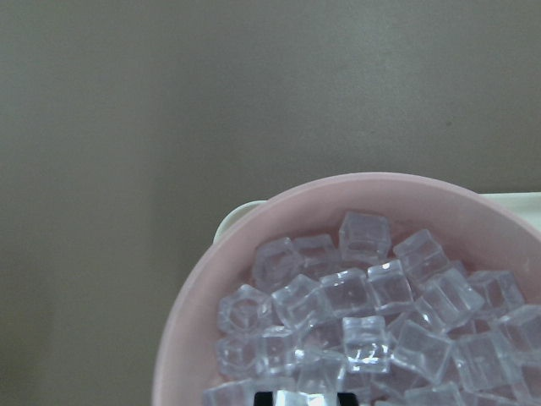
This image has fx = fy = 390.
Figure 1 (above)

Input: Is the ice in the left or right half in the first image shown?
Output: right
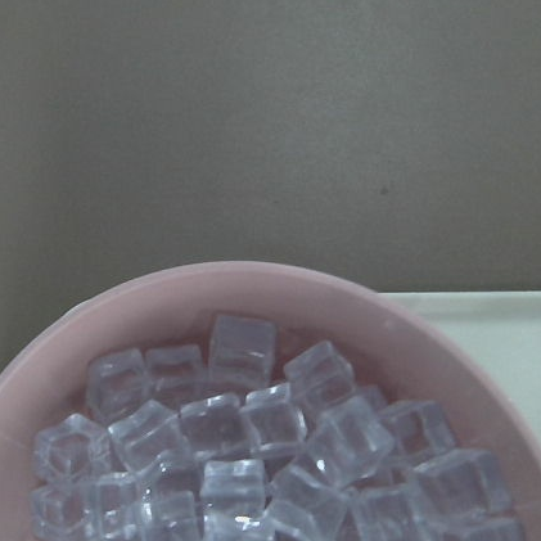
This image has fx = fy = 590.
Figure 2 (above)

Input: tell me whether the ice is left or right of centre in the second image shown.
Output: left
